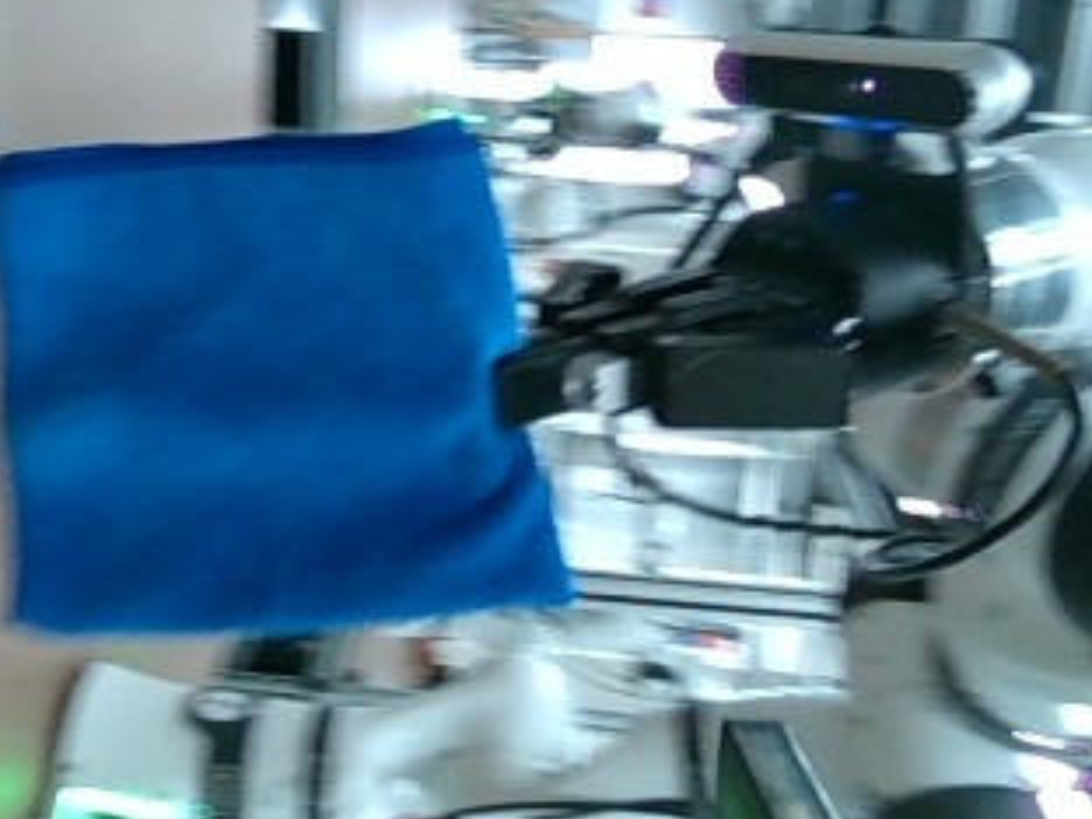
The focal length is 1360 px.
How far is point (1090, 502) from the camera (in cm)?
52.9
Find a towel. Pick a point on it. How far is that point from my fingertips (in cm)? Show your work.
Where the fingertips would meet: at (317, 800), depth ≈ 16.4 cm
Towel: at (257, 327), depth ≈ 38.4 cm
Ahead = object depth − fingertip depth = 38.4 − 16.4 = 22.0 cm
Right of the fingertips ≈ -3.1 cm
Down from the fingertips ≈ -5.1 cm
Total distance = √(ahead² + right² + down²) = √(22.0² + (-3.1)² + (-5.1)²) = 22.8 cm
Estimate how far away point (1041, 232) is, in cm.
46.4
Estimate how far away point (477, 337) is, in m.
0.391
